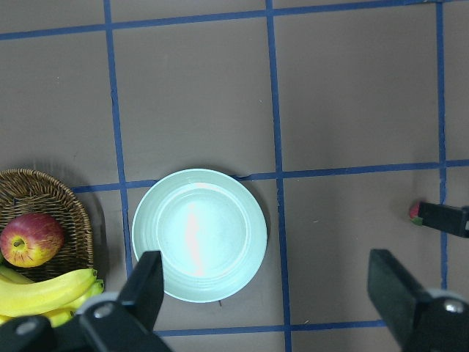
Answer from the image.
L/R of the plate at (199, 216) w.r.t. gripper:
Left
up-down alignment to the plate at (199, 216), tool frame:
Down 10 centimeters
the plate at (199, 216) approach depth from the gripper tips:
34 centimeters
